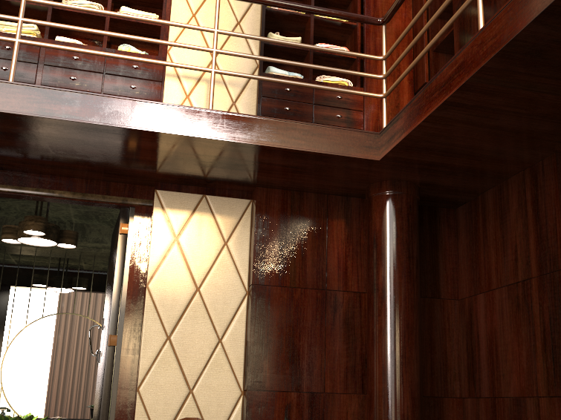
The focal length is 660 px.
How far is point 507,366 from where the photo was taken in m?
3.57

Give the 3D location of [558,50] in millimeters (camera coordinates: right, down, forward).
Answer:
(1031, -591, 2441)

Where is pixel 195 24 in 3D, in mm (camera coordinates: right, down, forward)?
(-558, -1216, 4366)

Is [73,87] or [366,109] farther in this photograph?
[366,109]

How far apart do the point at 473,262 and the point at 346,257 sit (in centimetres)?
79

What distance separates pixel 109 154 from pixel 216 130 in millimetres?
662

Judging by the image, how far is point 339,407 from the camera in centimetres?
380

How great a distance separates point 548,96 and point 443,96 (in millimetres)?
438

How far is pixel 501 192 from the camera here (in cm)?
382

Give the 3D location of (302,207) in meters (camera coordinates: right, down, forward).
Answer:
(0.13, -0.02, 4.09)

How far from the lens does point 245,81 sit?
14.2 ft

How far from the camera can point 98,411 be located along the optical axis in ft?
12.8

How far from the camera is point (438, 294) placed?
4.15m

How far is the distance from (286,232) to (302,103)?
0.97 m

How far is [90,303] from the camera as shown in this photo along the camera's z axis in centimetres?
557

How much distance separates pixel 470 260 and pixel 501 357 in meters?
0.68

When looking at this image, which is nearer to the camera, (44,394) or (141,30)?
(141,30)

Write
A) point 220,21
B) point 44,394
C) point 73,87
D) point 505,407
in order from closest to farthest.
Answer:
point 505,407 < point 73,87 < point 220,21 < point 44,394

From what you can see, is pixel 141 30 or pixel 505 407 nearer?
pixel 505 407

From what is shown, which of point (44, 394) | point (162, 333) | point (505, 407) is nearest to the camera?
point (505, 407)

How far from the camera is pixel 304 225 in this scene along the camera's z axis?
4.06 meters

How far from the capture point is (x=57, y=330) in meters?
5.45

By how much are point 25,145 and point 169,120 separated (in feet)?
2.72
